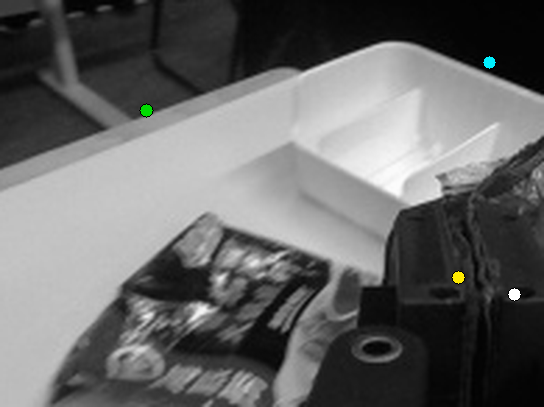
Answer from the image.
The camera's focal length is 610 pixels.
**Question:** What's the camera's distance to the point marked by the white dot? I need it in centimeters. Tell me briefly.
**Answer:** Estimated at 7.6 centimetres.

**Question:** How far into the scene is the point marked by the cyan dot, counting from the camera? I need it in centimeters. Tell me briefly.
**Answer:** Close to 112.7 centimetres.

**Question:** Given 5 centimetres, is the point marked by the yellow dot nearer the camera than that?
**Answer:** no

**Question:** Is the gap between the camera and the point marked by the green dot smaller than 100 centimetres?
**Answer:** no

